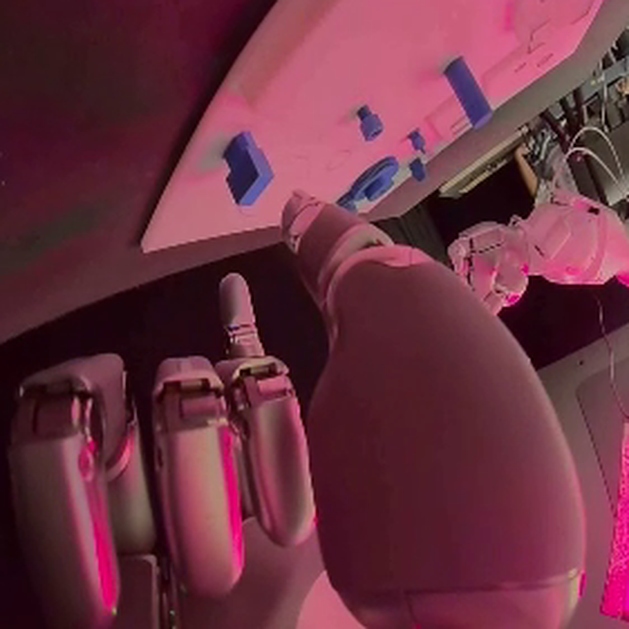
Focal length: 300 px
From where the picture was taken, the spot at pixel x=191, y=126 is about 0.128 m away.
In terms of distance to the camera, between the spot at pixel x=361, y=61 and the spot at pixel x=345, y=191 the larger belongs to the spot at pixel x=345, y=191.
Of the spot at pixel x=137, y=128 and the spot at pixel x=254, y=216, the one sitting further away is the spot at pixel x=254, y=216.
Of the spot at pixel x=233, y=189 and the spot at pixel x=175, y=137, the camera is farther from the spot at pixel x=233, y=189.
